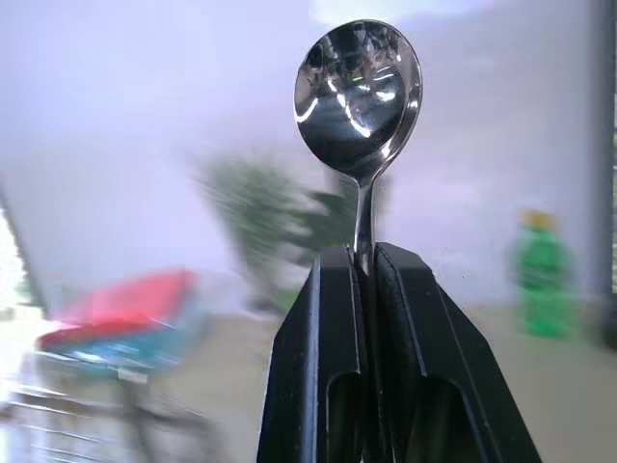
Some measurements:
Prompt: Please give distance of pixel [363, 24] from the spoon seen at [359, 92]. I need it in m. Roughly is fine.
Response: 0.02 m

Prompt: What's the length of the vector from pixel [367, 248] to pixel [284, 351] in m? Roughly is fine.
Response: 0.04 m

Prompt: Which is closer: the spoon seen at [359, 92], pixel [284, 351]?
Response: pixel [284, 351]

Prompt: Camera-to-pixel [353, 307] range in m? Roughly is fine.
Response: 0.07 m

